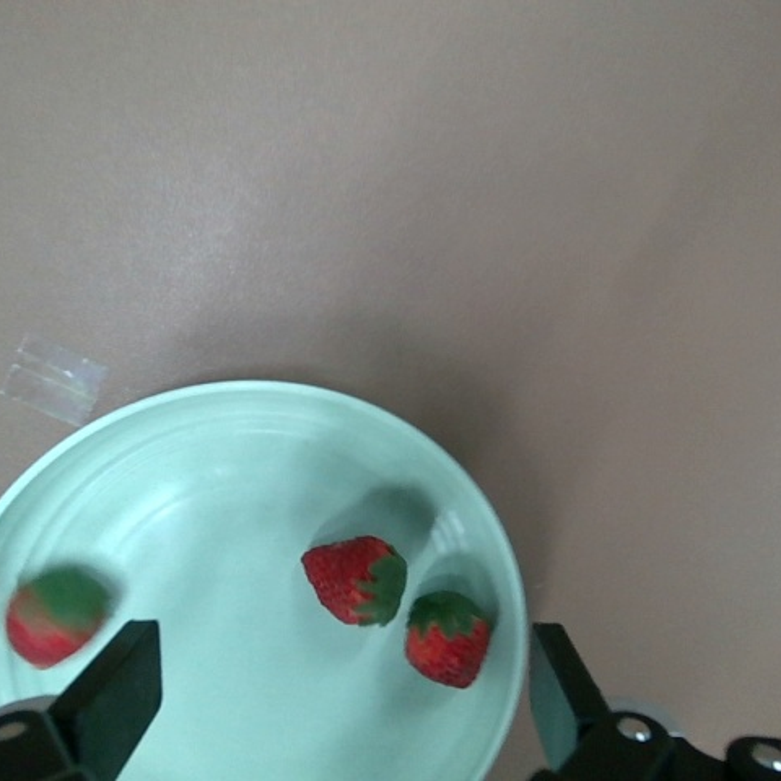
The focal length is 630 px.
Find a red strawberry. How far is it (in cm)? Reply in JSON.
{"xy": [358, 576], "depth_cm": 21.6}
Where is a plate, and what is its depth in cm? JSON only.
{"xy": [196, 495], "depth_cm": 22.9}
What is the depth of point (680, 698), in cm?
27.9
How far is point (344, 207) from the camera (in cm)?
23.3
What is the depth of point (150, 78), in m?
0.22
